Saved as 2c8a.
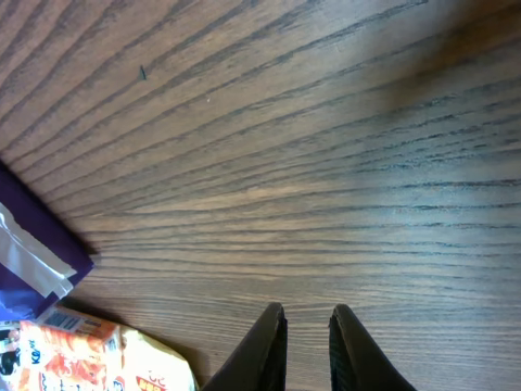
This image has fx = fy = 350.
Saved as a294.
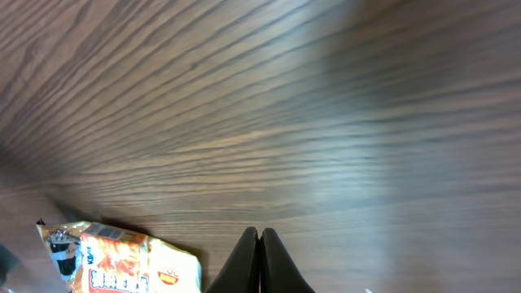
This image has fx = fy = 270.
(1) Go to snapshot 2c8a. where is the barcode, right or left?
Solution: left
